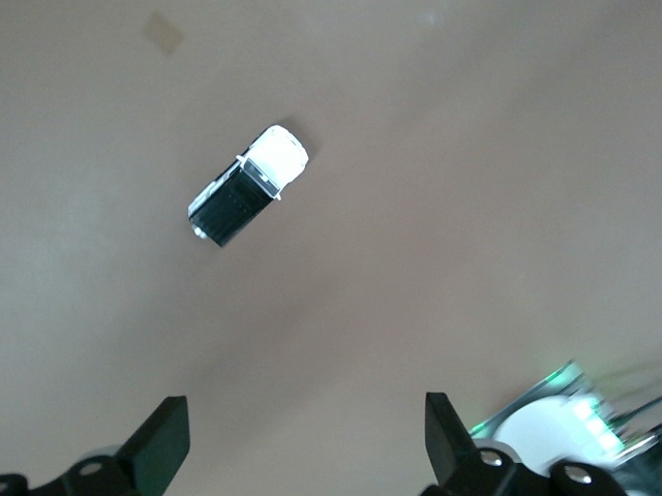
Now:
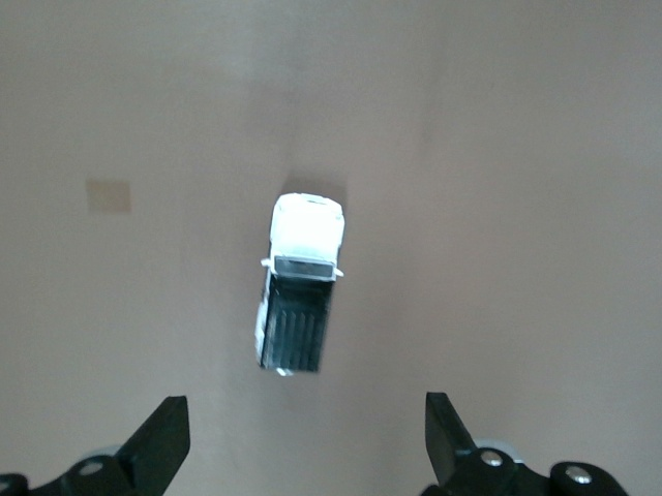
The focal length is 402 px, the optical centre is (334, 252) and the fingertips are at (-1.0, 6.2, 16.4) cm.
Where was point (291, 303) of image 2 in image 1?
[238, 193]
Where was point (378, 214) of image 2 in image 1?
[326, 180]
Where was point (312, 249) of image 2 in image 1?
[272, 171]
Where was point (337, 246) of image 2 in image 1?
[288, 181]
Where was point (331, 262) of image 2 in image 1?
[278, 188]
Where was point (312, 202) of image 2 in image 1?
[293, 143]
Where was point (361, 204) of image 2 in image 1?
[320, 167]
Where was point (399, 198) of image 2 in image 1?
[345, 181]
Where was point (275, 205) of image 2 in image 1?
[269, 128]
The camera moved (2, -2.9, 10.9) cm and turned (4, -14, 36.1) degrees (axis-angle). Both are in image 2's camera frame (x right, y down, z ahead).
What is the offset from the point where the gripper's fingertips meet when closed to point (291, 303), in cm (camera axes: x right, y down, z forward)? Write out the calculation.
In image 1: (238, 193)
Lens distortion: small
Corrected for the turn = (238, 193) rotated by (-4, 14, -36.1) degrees = (325, 257)
Shift in y = 257 - 303 = -46 px
Pixels from centre = 257 - 252 = 5 px
Depth = (focal length * move down - pixels from centre * move ahead) / shift = (402 * (-2.9) - 5 * 10.9) / (-46) = (-1165.8 - 54.5) / (-46) = -1220.3 / (-46) = 26.5 cm
Right of the camera = (x - centre x) * depth / focal length = (291 - 334) * 26.5 / 402 = -2.8 cm
Down from the camera = (y - centre y) * depth / focal length = (303 - 252) * 26.5 / 402 = 3.4 cm
From the fingertips = (right, down, depth) - fingertips = (-2.8, 3.4, 26.5) - (-1.0, 6.2, 16.4) = (-1.8, -2.8, 10.1) cm
Would closing now pinch that exact spot? no
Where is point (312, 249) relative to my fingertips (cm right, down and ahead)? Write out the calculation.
In image 1: (272, 171)
Lens distortion: small
Corrected for the turn = (272, 171) rotated by (-4, 14, -36.1) degrees = (338, 220)
Shift in y = 220 - 249 = -29 px
Pixels from centre = 220 - 252 = -32 px
Depth = (focal length * move down - pixels from centre * move ahead) / shift = (402 * (-2.9) - (-32) * 10.9) / (-29) = (-1165.8 - (-348.8)) / (-29) = -817 / (-29) = 28.2 cm
Right of the camera = (x - centre x) * depth / focal length = (312 - 334) * 28.2 / 402 = -1.5 cm
Down from the camera = (y - centre y) * depth / focal length = (249 - 252) * 28.2 / 402 = -0.2 cm
From the fingertips = (right, down, depth) - fingertips = (-1.5, -0.2, 28.2) - (-1.0, 6.2, 16.4) = (-0.5, -6.4, 11.8) cm
Would closing now pinch that exact spot? no
